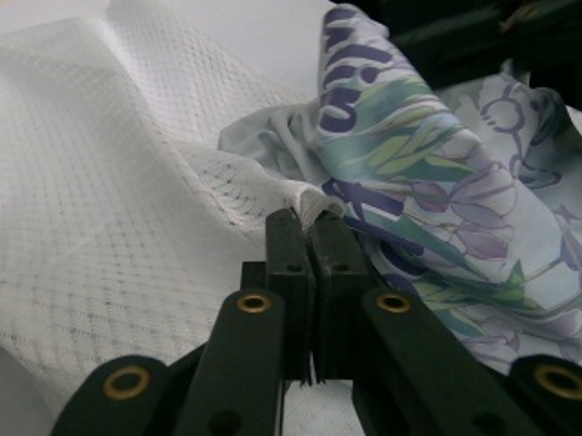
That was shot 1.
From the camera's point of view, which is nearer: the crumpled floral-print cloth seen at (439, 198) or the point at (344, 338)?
Comparing the crumpled floral-print cloth seen at (439, 198) and the point at (344, 338), the smaller distance from the camera belongs to the point at (344, 338).
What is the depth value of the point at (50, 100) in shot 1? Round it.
Looking through the camera, the point at (50, 100) in shot 1 is about 10 inches away.
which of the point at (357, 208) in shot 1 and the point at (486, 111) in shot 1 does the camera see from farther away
Comparing the point at (357, 208) in shot 1 with the point at (486, 111) in shot 1, the object at greater depth is the point at (486, 111) in shot 1.
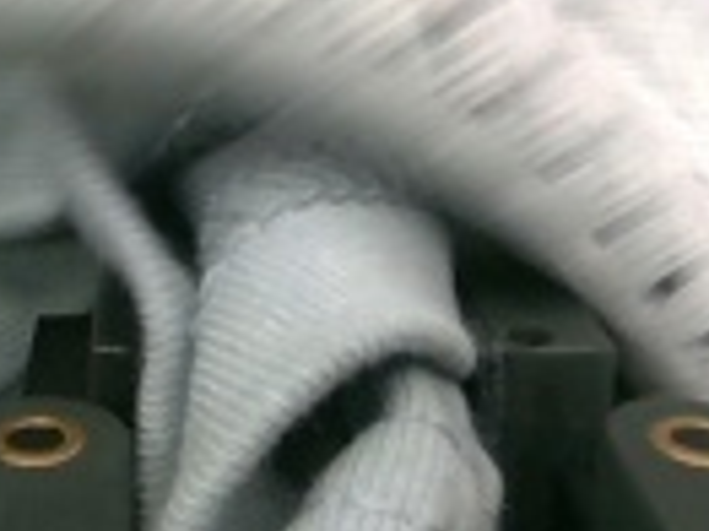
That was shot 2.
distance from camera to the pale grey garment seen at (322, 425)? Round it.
The distance from the camera to the pale grey garment seen at (322, 425) is 3 inches.
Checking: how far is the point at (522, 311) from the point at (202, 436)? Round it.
The estimated distance from the point at (202, 436) to the point at (522, 311) is 1 inch.
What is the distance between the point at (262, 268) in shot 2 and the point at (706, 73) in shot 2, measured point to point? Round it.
The estimated distance from the point at (706, 73) in shot 2 to the point at (262, 268) in shot 2 is 5 inches.
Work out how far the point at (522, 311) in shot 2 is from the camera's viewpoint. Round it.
Along the camera's viewing axis, the point at (522, 311) in shot 2 is 3 inches out.
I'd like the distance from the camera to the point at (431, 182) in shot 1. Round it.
In camera coordinates, the point at (431, 182) in shot 1 has a depth of 5 inches.
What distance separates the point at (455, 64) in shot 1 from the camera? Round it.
The depth at the point at (455, 64) in shot 1 is 6 inches.
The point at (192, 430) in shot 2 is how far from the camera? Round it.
The distance between the camera and the point at (192, 430) in shot 2 comes out to 3 inches.
